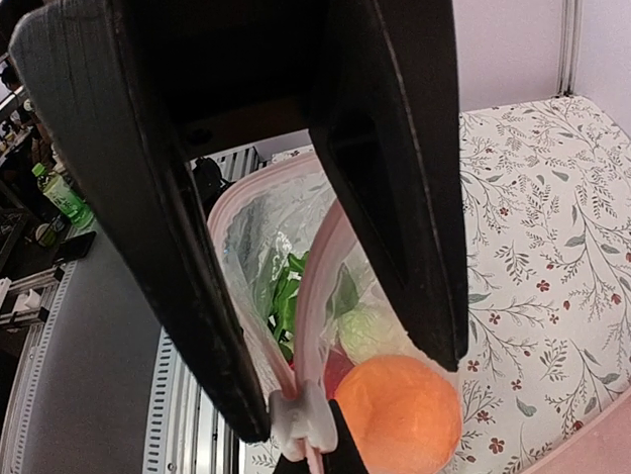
Q: How far is the point at (367, 404) from where the picture was taken?
A: 6.8 inches
Q: Checking: how far is the point at (82, 270) from my camera right now?
A: 25.9 inches
Q: is the point at (388, 249) behind the point at (471, 210) depth-wise
A: nope
Q: From where the camera sits, does the point at (426, 185) lie nearer than the point at (594, 351)?
A: yep
Q: Camera-to-point at (53, 362) range?
A: 20.2 inches
Q: What's the distance between the point at (426, 185) and the point at (367, 404)?
A: 6.2 inches
